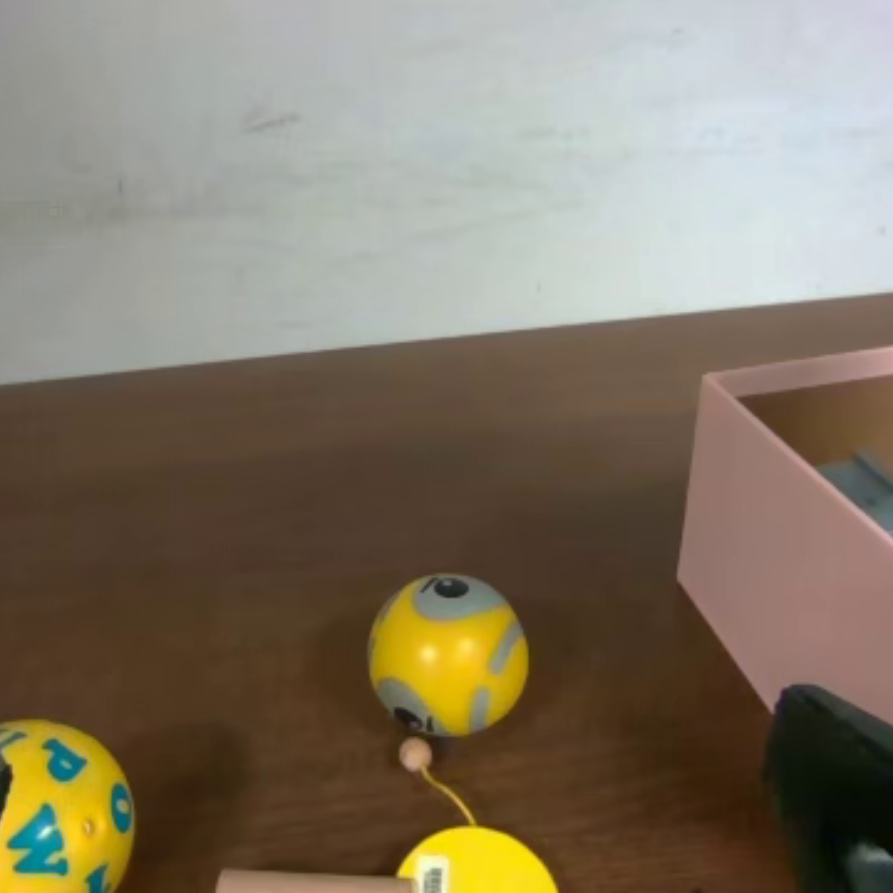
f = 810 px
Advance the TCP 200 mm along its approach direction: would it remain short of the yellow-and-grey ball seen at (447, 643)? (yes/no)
no
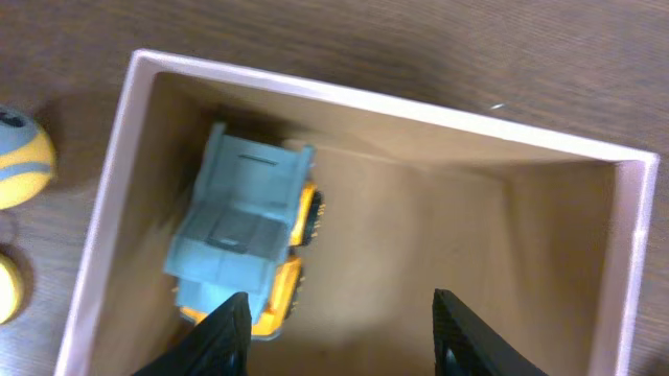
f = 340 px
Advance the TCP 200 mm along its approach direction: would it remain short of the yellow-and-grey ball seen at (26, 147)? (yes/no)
no
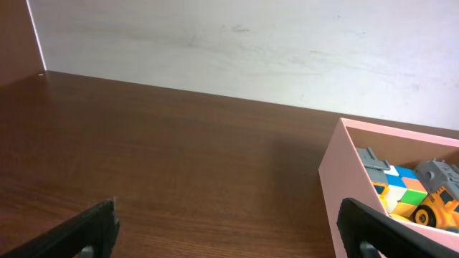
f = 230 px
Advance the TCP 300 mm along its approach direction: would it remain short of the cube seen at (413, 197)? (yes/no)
no
